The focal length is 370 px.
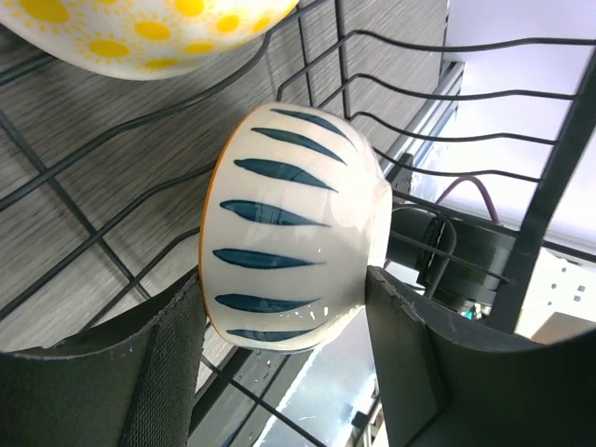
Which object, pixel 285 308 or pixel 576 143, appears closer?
pixel 285 308

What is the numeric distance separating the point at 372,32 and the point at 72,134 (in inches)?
9.42

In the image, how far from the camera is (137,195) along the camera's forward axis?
158 millimetres

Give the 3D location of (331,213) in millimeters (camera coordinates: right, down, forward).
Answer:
(11, -4, 124)

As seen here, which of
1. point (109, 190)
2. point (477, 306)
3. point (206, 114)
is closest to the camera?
point (109, 190)

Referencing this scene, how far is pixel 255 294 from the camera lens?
0.125 meters

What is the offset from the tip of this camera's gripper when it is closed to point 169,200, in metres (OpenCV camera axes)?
(-0.058, -0.030, 0.024)

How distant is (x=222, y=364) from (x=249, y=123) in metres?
0.197

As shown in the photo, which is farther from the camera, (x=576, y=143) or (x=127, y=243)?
(x=576, y=143)

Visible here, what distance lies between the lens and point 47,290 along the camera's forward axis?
0.138m

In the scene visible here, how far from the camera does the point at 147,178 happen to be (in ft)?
0.523

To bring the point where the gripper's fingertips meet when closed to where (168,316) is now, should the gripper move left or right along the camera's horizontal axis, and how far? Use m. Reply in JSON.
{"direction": "left", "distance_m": 0.031}

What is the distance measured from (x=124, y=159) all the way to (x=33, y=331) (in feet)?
0.244

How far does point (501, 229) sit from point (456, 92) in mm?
328

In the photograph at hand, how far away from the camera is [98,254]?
5.94 inches

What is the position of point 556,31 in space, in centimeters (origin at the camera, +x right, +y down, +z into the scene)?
(31.7, -23.9, 44.5)

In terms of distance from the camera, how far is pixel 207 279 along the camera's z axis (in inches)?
5.01

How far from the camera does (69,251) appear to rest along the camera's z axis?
0.460 ft

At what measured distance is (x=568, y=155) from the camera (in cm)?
19.1

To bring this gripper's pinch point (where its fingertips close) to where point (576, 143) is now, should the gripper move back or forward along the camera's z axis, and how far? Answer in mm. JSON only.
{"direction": "forward", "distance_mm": 38}

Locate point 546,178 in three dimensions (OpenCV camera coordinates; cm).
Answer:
(13.8, -2.6, 20.2)

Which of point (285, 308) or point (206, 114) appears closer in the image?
point (285, 308)

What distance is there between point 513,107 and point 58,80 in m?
0.604

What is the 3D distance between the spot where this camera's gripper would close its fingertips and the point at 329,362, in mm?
355

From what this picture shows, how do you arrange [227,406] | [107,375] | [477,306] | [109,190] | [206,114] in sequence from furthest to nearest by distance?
[477,306] > [227,406] > [206,114] > [109,190] > [107,375]

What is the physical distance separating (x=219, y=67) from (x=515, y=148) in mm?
581

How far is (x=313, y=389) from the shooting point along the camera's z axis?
1.461ft
